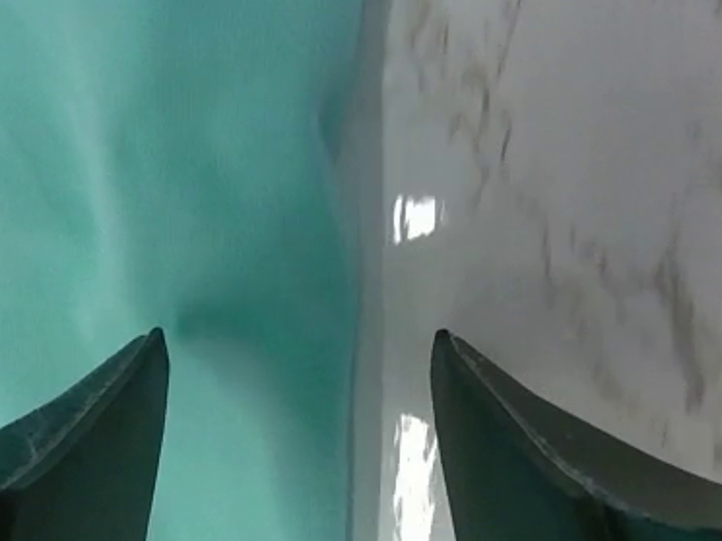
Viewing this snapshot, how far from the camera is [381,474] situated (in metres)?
0.167

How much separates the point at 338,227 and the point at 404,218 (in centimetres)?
1.4

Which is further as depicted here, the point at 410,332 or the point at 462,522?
the point at 410,332

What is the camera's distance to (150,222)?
0.531 ft

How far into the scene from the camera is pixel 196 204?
15.8cm

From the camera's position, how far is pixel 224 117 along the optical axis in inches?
6.02

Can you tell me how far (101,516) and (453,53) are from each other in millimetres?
100

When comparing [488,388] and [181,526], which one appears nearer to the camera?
[488,388]

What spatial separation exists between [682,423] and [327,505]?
0.075m

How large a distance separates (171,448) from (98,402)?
0.074 meters

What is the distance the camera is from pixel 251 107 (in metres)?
0.152

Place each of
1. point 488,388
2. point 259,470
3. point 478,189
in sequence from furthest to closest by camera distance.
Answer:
point 259,470, point 478,189, point 488,388

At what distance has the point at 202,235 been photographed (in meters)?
0.160

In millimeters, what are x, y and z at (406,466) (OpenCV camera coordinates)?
(9, 42, 164)

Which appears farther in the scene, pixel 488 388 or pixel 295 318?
pixel 295 318

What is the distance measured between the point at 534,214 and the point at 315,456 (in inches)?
2.78

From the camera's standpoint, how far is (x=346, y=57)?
0.489ft

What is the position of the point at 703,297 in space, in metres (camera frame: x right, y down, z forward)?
(0.059, 0.005, 0.135)

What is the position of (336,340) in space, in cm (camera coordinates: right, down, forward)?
(-0.5, 1.5, 16.1)

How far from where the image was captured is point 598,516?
0.069 metres

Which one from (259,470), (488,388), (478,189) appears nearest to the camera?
(488,388)

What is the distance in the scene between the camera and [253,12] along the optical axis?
0.148 meters

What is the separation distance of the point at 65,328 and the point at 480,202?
10.2cm
